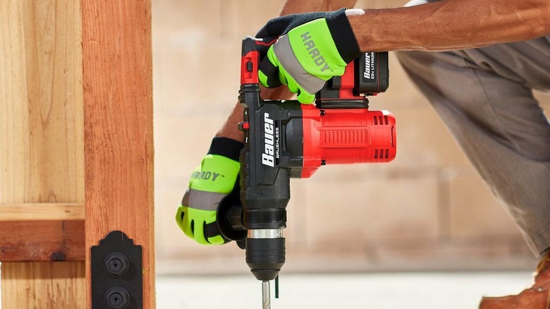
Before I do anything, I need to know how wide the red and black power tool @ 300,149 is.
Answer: ~0.23 m
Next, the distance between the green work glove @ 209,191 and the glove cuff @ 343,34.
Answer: ~0.35 m
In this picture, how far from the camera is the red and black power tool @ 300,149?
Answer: ~1.41 m
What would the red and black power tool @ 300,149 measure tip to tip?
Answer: ~0.33 m
